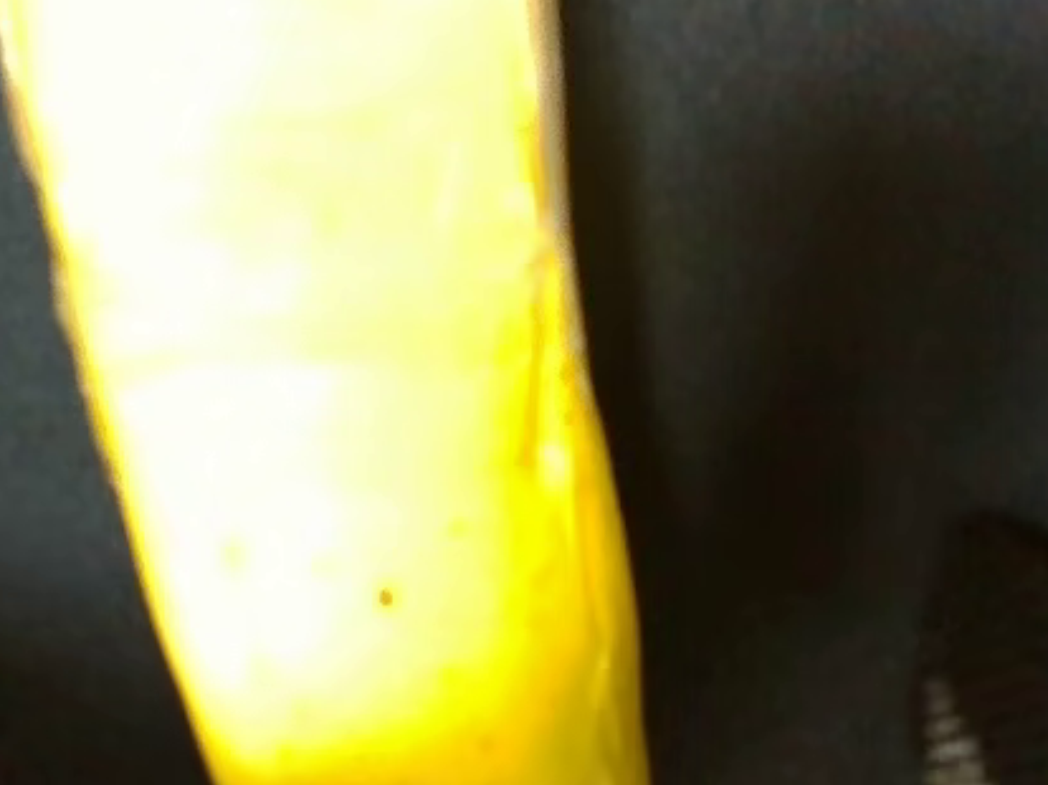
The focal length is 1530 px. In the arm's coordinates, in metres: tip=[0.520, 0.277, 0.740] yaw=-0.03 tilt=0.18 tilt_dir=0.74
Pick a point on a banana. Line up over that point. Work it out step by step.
Banana: at (330, 492)
Going straight down, the gripper lands at: (368, 646)
Offset right in the image ≈ -0.007 m
Offset up in the image ≈ 0.026 m
Image right, in the arm's axes = (cos(yaw), sin(yaw)) = (cos(-0.03), sin(-0.03)) = (1.000, -0.030)
Image up, in the arm's axes = (-sin(yaw), cos(yaw)) = (0.030, 1.000)
Move = offset right × image right + offset up × image up = -0.007 × (1.000, -0.030) + 0.026 × (0.030, 1.000) = (-0.006, 0.026) m
Target = tip + move = (0.520, 0.277) + (-0.006, 0.026) = (0.514, 0.303) m
Distance to move = √((-0.006)² + 0.026²) = 0.027 m
Lined up to begin with (within 0.02 m)? 0.027 ≥ 0.02, so no
